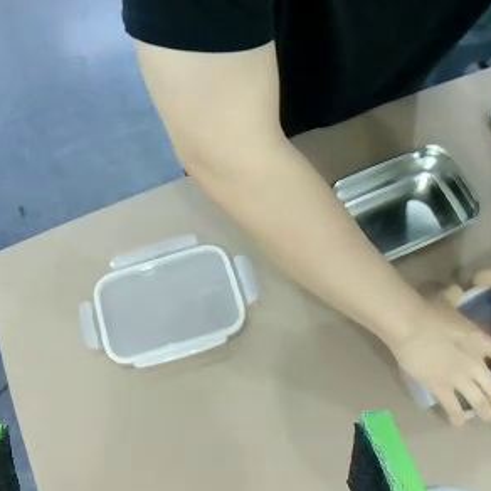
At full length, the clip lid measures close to 24 centimeters.
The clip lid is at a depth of 80 centimeters.
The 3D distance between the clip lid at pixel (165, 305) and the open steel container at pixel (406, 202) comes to 36 centimeters.
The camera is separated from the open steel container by 81 centimeters.
